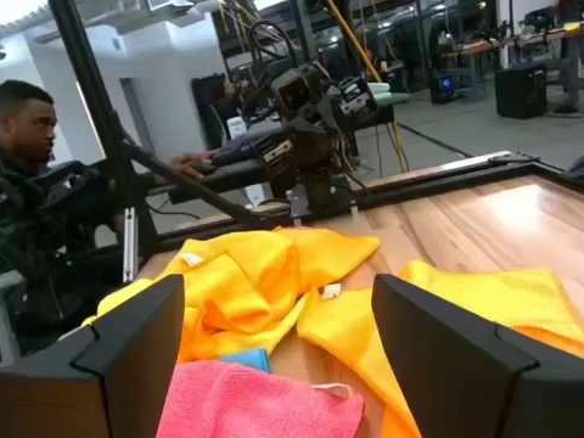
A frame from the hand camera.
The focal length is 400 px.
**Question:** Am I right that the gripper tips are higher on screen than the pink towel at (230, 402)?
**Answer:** Yes

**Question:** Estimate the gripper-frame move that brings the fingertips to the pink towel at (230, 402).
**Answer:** 2.6 cm left / 18.8 cm down / 14.7 cm forward

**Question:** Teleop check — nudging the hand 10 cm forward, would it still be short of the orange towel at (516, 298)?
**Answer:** Yes

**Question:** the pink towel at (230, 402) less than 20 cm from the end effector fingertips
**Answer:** No

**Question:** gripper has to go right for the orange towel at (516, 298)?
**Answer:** Yes

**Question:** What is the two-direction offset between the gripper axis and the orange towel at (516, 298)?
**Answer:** 25.4 cm right / 15.3 cm down

